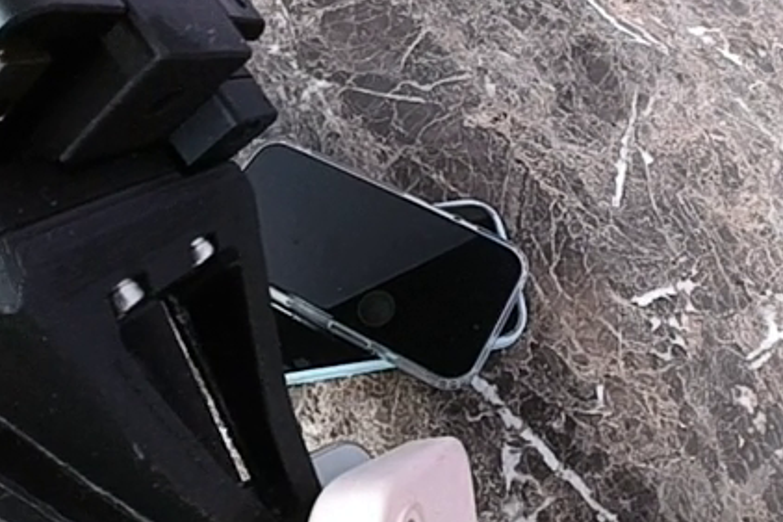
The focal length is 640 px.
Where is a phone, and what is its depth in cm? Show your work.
Position in the image: (407, 281)
Opposite edges: (332, 332), (401, 194)
Size in the image = √((401 − 332)² + (332 − 194)²) = 154 px
Physical size ≈ 7.4 cm
Distance from the camera = focal length × physical size / size in the image = 640 × 7.4 / 154 = 30.8 cm
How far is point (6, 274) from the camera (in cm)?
6.4
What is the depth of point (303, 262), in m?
0.292
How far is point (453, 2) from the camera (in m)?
0.379
